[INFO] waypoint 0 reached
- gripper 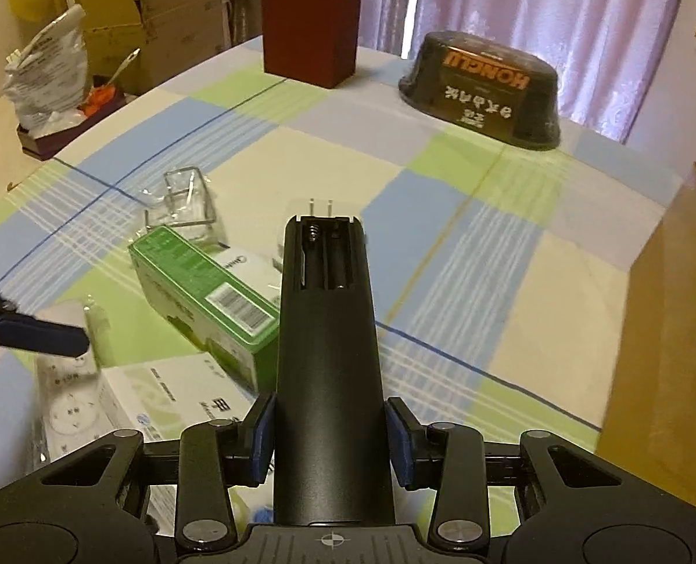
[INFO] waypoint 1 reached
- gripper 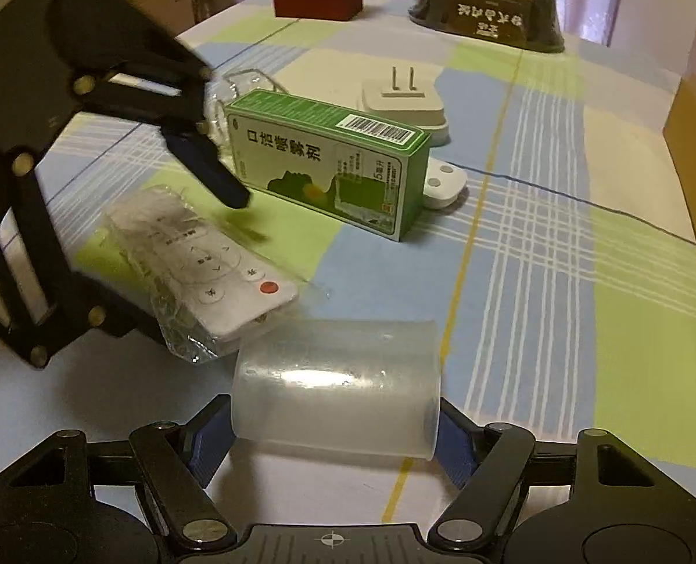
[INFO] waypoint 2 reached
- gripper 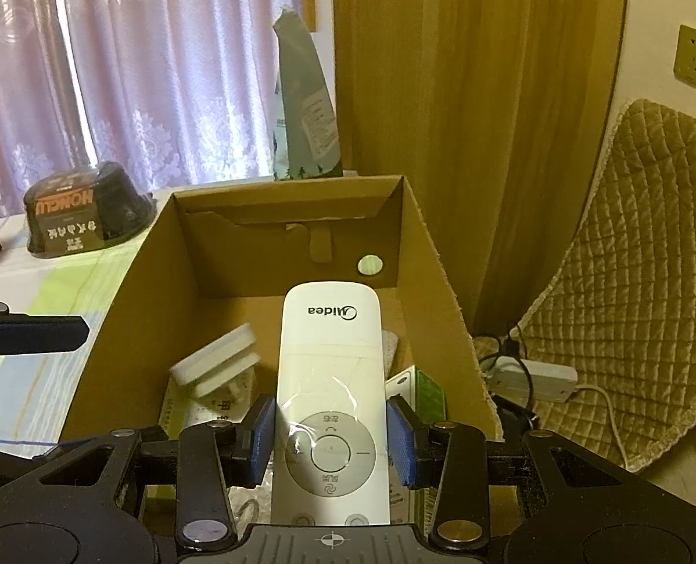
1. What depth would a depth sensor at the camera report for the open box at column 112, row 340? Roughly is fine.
241 mm
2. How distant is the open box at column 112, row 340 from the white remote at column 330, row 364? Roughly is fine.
167 mm
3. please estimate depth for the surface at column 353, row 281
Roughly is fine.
439 mm
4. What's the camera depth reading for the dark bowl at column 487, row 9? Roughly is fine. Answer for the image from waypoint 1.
434 mm
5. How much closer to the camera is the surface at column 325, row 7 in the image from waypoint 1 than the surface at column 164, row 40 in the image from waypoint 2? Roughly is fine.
698 mm
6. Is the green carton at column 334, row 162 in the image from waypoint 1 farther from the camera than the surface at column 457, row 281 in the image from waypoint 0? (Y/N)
N
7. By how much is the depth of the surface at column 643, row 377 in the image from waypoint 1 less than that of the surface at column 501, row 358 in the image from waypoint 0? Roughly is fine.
103 mm
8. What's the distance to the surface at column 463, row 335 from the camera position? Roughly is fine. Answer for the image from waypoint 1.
191 mm
